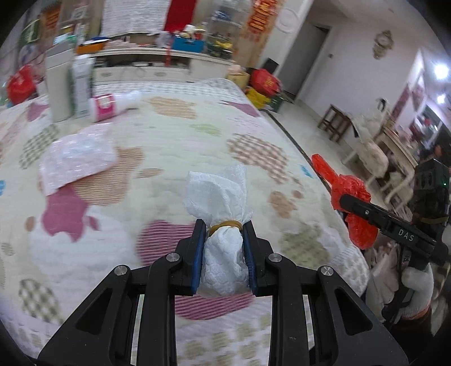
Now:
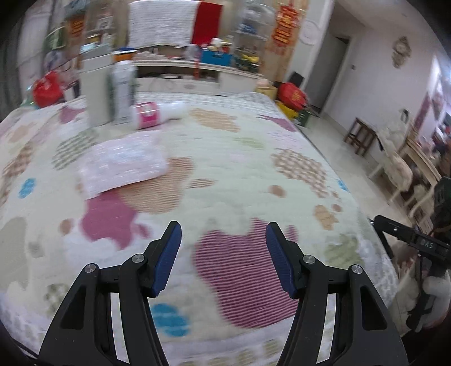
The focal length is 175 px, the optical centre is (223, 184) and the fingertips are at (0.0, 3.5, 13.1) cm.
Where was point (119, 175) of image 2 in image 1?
[73, 170]
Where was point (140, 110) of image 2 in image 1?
[97, 102]
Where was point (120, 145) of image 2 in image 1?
[74, 140]
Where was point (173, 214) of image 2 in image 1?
[119, 205]
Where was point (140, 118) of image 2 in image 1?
[97, 111]
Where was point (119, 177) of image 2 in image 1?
[73, 172]
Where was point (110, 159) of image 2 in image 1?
[65, 155]
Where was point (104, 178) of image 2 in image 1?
[60, 174]
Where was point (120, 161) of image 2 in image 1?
[73, 156]
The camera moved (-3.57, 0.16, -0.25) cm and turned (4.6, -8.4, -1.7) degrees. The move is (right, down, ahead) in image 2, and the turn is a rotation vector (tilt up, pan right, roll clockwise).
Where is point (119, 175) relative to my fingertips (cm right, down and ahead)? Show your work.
Match in image 1: (73, 170)
Lens distortion: too large to triangulate
Estimated depth ≈ 18.9 cm
Right of the camera ≈ -12.9 cm
Down from the camera ≈ -1.1 cm
From the fingertips = (right, down, depth) - fingertips = (-12.9, -1.1, 18.9) - (0.0, 3.5, 13.1) = (-12.9, -4.6, 5.8) cm
Would the fingertips close on that exact spot? no
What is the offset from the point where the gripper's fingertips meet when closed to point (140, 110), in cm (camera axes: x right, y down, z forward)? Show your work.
Match in image 1: (97, 102)
Lens distortion: too large to triangulate
Estimated depth ≈ 27.1 cm
Right of the camera ≈ -15.1 cm
Down from the camera ≈ -13.5 cm
From the fingertips = (right, down, depth) - fingertips = (-15.1, -13.5, 27.1) - (0.0, 3.5, 13.1) = (-15.1, -17.0, 14.0) cm
Would the fingertips close on that exact spot? no
